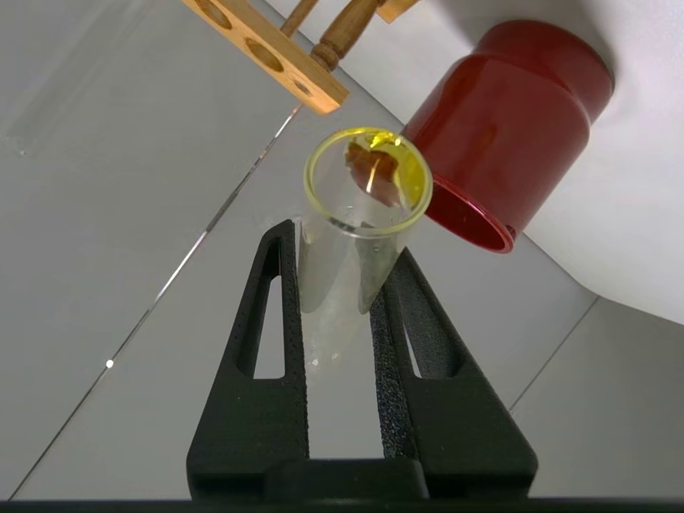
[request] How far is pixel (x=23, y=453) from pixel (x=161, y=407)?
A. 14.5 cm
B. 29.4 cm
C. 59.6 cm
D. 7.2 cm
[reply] A
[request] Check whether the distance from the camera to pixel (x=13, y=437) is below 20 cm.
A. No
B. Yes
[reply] A
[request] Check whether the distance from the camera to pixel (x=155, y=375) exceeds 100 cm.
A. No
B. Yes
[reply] A
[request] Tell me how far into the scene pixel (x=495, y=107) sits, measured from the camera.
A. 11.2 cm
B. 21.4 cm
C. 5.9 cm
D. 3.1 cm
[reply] B
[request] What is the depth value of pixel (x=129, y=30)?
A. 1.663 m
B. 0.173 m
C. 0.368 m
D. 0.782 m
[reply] C
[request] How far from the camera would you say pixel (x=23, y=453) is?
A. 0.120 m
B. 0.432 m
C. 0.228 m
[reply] B
